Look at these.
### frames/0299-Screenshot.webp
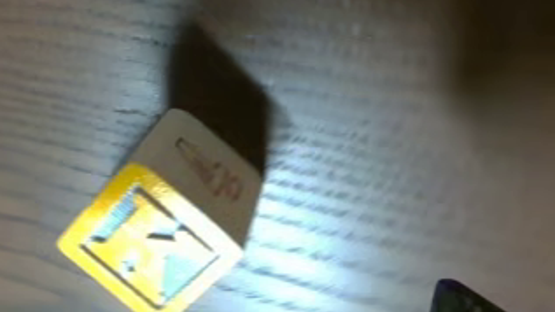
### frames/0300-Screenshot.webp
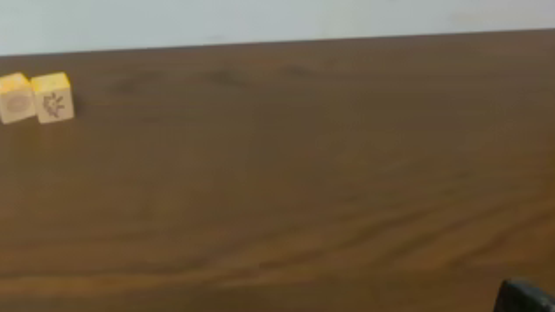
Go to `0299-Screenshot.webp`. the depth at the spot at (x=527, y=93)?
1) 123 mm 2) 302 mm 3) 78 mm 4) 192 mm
1

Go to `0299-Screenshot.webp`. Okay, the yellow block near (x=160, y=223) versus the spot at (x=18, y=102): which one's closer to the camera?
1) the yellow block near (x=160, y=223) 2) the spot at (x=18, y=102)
1

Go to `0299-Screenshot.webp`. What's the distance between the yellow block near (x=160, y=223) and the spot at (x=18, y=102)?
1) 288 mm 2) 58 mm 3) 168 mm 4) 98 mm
2

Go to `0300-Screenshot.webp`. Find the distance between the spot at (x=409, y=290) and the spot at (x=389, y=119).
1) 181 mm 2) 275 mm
1

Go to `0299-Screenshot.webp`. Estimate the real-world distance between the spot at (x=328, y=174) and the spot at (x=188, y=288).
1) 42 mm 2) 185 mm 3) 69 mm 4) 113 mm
1

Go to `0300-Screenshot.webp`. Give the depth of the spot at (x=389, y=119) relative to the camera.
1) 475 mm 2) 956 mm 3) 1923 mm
1

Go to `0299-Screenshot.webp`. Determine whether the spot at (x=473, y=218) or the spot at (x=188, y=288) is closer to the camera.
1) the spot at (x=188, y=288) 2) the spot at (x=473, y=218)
1

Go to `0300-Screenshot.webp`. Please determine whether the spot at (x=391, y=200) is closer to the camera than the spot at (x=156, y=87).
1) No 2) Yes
2

